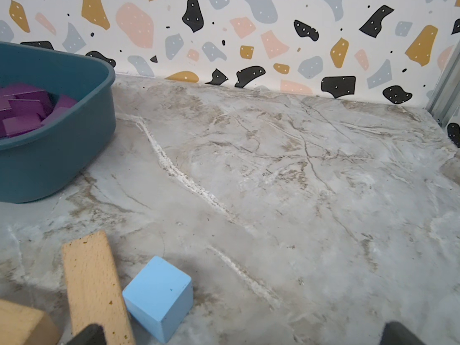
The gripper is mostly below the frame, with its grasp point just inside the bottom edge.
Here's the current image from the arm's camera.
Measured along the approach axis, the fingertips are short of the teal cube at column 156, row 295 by 5.4 cm.
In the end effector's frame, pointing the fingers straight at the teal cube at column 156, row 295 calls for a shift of 5.2 cm left and 4.1 cm down.
